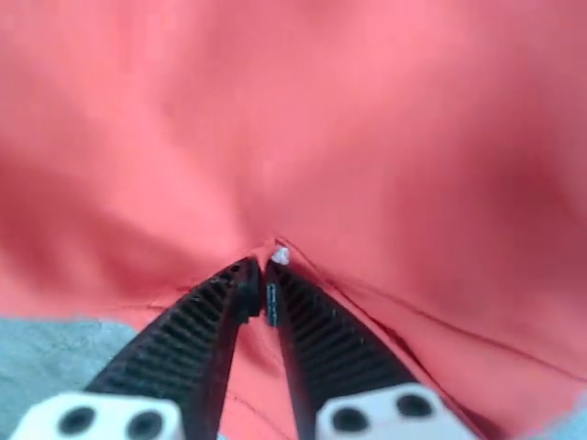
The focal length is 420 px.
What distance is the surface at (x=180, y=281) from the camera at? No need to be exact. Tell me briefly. Maybe 146 mm.
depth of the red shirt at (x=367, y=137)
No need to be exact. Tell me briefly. About 122 mm.
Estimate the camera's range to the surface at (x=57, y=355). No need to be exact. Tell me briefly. About 169 mm.
